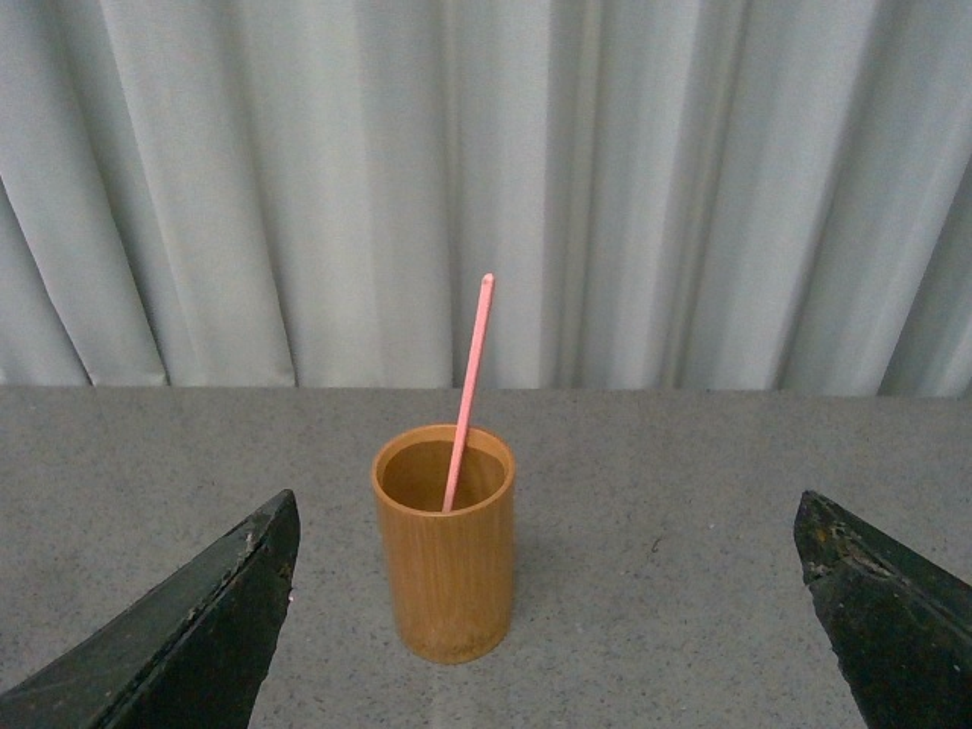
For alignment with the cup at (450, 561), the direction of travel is left.
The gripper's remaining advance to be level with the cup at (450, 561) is 15.8 cm.
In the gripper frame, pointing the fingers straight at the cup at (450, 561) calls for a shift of 2.8 cm to the left and 18.5 cm down.
